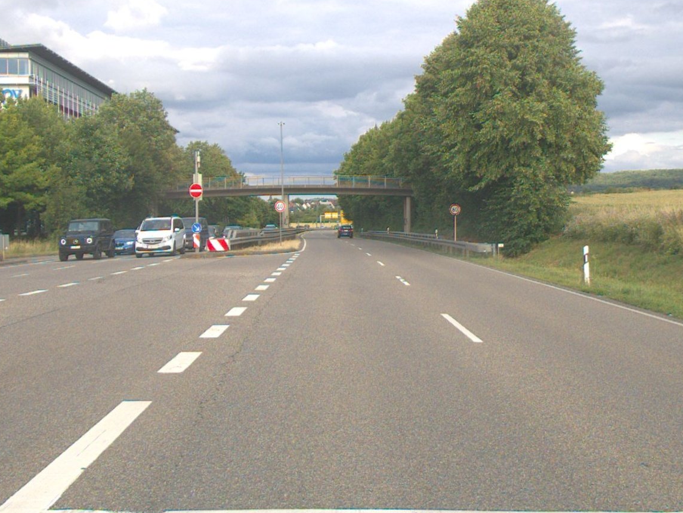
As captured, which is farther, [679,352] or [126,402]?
[679,352]

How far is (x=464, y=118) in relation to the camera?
47.6m

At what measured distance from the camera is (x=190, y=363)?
415 inches

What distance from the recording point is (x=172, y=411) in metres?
7.91

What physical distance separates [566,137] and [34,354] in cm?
3891

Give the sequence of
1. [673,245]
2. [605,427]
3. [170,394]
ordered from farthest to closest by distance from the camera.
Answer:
[673,245] > [170,394] > [605,427]

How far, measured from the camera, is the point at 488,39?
47.4m

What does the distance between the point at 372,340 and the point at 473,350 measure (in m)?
1.54

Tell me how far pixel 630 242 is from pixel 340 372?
89.3ft

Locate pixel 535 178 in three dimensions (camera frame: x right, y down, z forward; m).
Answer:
(9.29, -3.54, 45.88)

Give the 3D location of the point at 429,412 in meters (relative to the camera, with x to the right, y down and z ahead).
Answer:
(0.72, 1.22, 7.90)

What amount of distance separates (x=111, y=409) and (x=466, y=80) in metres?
41.8

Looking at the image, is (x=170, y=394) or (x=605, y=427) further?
(x=170, y=394)

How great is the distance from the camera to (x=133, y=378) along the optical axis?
9.61m

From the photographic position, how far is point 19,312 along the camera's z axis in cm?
1701

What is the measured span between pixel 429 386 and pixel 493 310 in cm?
845

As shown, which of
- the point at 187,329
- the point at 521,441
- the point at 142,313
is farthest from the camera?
the point at 142,313

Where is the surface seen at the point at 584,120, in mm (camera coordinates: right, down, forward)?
(12112, -6432, 47588)

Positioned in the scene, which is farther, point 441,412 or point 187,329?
point 187,329

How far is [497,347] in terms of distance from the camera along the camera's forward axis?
12167 mm

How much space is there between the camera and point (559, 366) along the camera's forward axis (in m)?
10.5

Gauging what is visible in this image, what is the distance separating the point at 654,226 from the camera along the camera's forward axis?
32.3 m

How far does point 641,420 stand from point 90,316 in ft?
34.8
